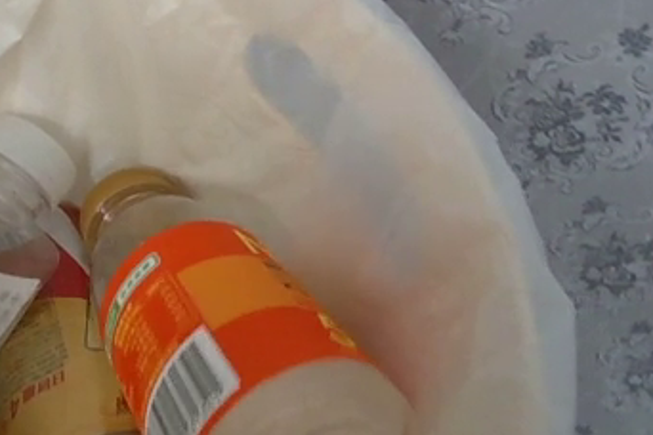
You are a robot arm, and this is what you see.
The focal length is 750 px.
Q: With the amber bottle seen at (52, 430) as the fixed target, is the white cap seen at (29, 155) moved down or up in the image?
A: Down
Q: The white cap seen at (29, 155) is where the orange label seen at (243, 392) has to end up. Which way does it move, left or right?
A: Left
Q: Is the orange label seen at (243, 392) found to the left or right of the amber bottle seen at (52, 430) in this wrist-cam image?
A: Right
